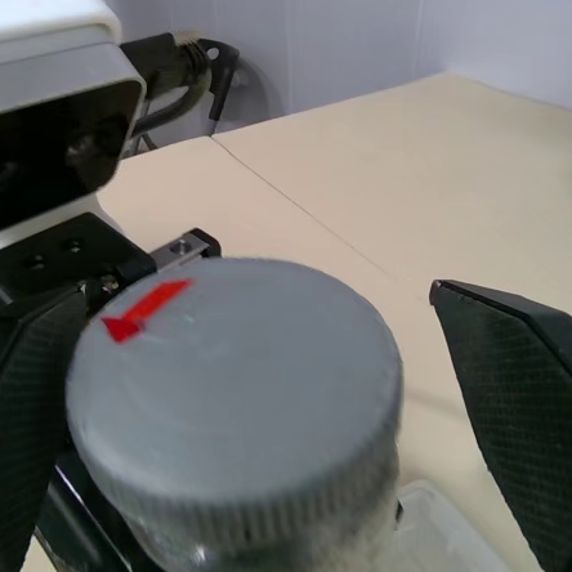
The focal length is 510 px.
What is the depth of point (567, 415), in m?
0.06
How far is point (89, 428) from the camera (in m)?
0.07
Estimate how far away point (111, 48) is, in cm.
9.9
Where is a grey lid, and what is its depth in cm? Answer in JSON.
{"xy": [238, 420], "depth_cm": 6.3}
